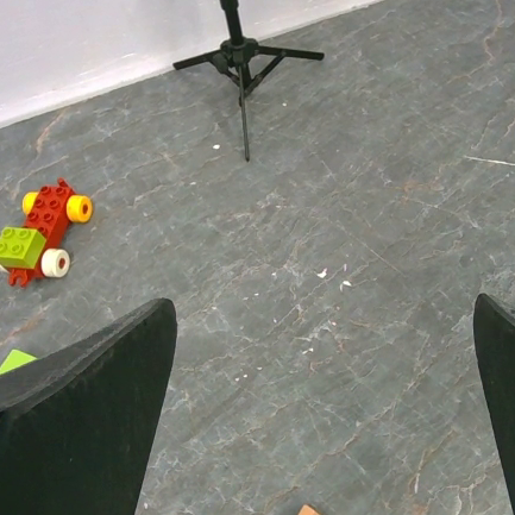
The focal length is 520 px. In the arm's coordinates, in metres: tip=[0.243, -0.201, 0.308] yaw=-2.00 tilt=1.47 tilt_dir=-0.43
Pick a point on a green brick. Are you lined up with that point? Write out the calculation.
Green brick: pixel (18, 249)
Spot straight below the gripper: (337, 482)
Gap right in the image ≈ -0.279 m
Gap up in the image ≈ 0.185 m
Image right, in the arm's axes = (cos(yaw), sin(yaw)) = (cos(-2.00), sin(-2.00)) = (-0.416, -0.909)
Image up, in the arm's axes = (-sin(yaw), cos(yaw)) = (0.909, -0.416)
Move = gap right * image right + gap up * image up = -0.279 * (-0.416, -0.909) + 0.185 * (0.909, -0.416) = (0.284, 0.177) m
New position = tip + move = (0.243, -0.201) + (0.284, 0.177) = (0.527, -0.024) m
Length of the move = sqrt(0.284^2 + 0.177^2) = 0.335 m
Lined up (within 0.02 m)? 0.335 >= 0.02, so no
